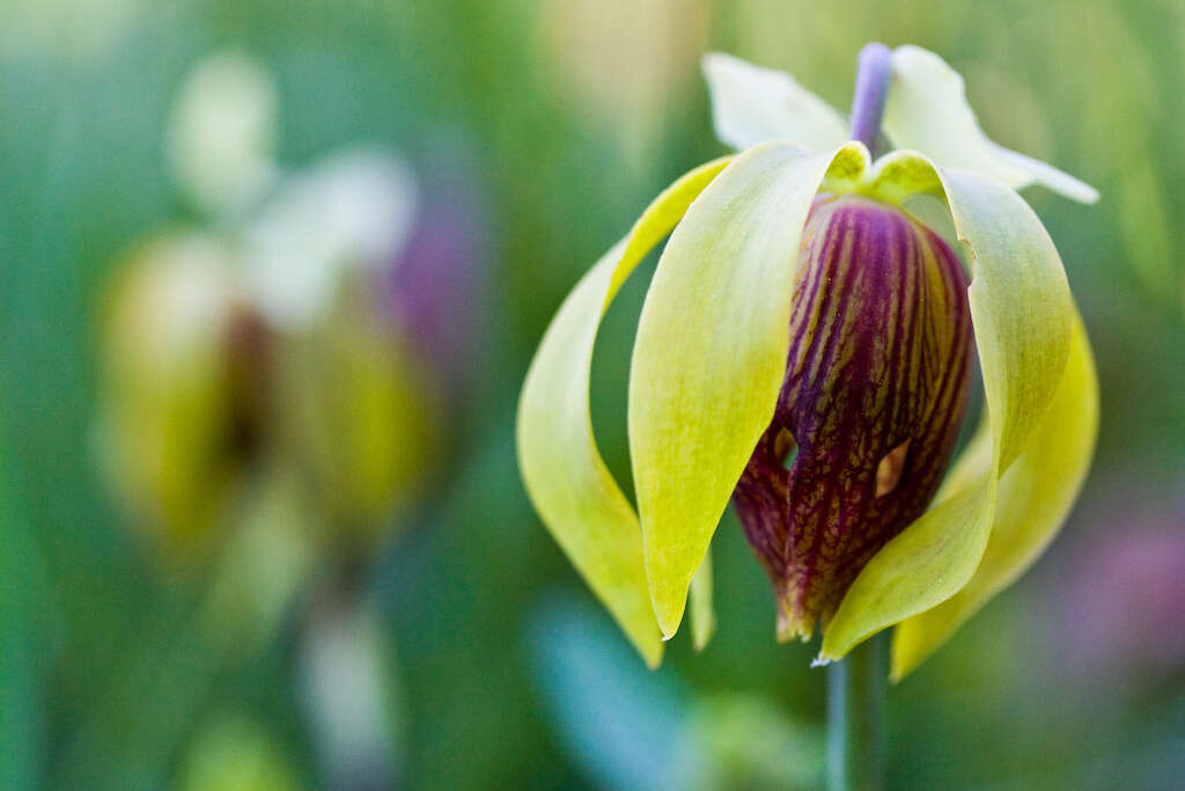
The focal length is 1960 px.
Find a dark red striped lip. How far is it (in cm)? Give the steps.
Position in the image: (856, 402)
Endpoints: (800, 634), (903, 213)
Span in the image = √((903 - 800)² + (634 - 213)²) = 433 px
Actual span ≈ 3.6 cm
Depth = focal length · actual span / span in the image = 1960 · 3.6 / 433 = 16.3 cm
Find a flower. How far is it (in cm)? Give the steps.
Position in the image: (849, 388)
Endpoints: (637, 644), (987, 141)
Span in the image = √((987 - 637)² + (644 - 141)²) = 613 px
Actual span ≈ 5.1 cm
Depth = focal length · actual span / span in the image = 1960 · 5.1 / 613 = 16.3 cm
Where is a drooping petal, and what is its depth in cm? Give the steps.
Position in the image: (1013, 405)
Endpoints: (841, 654), (1033, 213)
Span in the image = √((1033 - 841)² + (654 - 213)²) = 481 px
Actual span ≈ 3.7 cm
Depth = focal length · actual span / span in the image = 1960 · 3.7 / 481 = 15.1 cm
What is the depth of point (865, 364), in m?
0.161
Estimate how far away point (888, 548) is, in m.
0.160
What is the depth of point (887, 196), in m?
0.172
